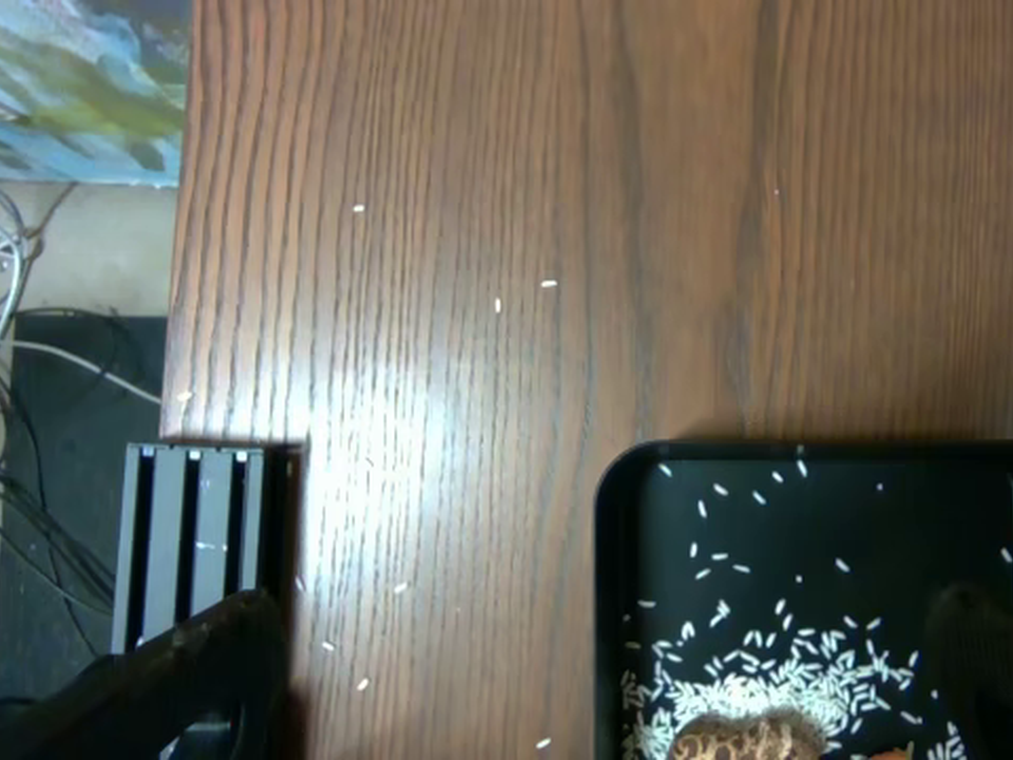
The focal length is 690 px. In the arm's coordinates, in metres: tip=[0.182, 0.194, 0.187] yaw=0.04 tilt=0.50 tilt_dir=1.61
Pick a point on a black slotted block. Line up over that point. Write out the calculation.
Black slotted block: pixel (203, 526)
Where the gripper would land: (604, 491)
Error right in the picture ~ -0.167 m
Error up in the picture ~ -0.019 m
Picture right, in the arm's axes = (cos(yaw), sin(yaw)) = (cos(0.04), sin(0.04)) = (0.999, 0.040)
Picture up, in the arm's axes = (-sin(yaw), cos(yaw)) = (-0.040, 0.999)
Move = error right * picture right + error up * picture up = -0.167 * (0.999, 0.040) + (-0.019) * (-0.040, 0.999) = (-0.166, -0.026) m
Goal = tip + move = (0.182, 0.194) + (-0.166, -0.026) = (0.016, 0.168) m
Distance to move = sqrt((-0.166)**2 + (-0.026)**2) = 0.168 m
Already lined up (within 0.02 m)? 0.168 >= 0.02, so no
